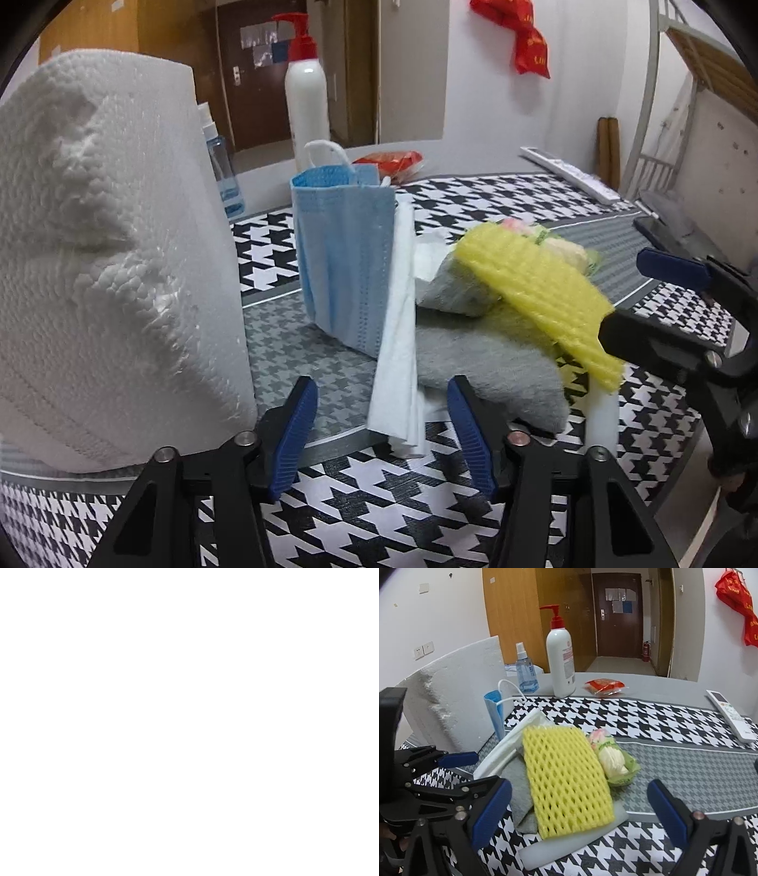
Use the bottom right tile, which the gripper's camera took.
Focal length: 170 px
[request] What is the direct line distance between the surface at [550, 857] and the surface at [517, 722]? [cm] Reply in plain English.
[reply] Somewhere around 24.2 cm.
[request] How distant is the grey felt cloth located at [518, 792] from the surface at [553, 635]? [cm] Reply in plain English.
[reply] Around 27.4 cm, point to point.
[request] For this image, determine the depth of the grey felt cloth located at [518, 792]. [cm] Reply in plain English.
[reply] Roughly 15.1 cm.
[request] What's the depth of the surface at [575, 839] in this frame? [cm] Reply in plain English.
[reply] About 11.7 cm.
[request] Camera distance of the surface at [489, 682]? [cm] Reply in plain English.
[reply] That's 26.0 cm.
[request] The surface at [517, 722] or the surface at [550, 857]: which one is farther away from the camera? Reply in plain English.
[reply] The surface at [517, 722], it's more distant.
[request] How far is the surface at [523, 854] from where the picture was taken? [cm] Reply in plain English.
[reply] Close to 10.7 cm.
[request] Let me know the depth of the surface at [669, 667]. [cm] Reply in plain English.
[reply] It's 167.7 cm away.
